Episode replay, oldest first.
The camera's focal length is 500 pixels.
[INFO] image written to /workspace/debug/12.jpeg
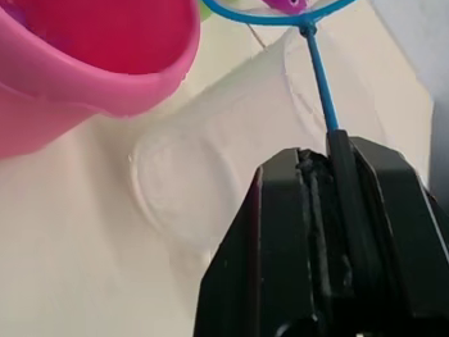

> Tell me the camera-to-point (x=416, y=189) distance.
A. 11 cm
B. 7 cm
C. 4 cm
B
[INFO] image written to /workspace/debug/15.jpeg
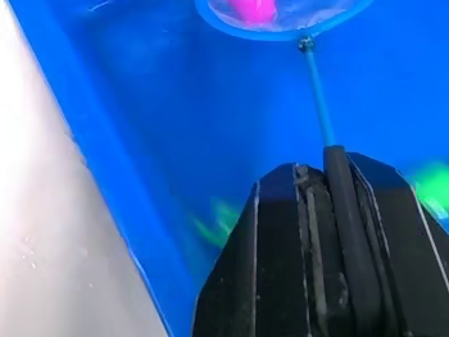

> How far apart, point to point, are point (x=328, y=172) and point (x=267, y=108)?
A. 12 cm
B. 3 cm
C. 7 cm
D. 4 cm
A
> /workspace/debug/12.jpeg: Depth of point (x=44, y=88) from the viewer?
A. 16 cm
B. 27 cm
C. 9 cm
A
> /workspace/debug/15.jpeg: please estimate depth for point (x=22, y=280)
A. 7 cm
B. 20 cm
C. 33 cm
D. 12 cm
B
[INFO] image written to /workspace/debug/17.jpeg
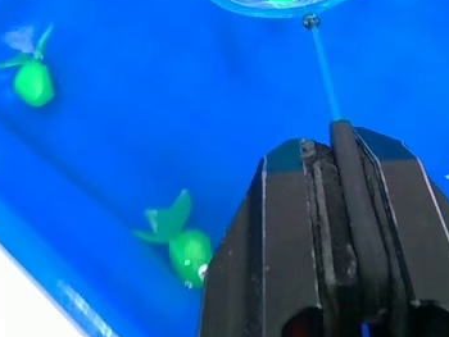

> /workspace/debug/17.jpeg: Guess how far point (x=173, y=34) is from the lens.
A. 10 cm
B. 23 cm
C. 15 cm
B
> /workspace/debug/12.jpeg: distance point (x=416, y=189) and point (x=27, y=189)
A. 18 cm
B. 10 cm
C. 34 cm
A
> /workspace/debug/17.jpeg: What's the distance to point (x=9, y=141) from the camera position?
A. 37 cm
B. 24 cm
B
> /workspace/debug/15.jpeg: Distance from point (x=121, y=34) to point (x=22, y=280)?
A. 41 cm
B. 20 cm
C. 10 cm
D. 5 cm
C
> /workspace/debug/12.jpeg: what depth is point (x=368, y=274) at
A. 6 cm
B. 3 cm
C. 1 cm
A
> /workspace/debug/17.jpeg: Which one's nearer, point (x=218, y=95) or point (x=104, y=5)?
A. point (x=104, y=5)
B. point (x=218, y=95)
B
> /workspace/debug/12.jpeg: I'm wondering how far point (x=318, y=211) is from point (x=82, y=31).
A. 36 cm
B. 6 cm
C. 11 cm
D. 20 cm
D
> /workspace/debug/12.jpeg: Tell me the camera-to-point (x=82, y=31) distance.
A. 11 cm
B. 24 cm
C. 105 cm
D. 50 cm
B
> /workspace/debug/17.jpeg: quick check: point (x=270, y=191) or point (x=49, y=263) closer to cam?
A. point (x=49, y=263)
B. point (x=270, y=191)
B
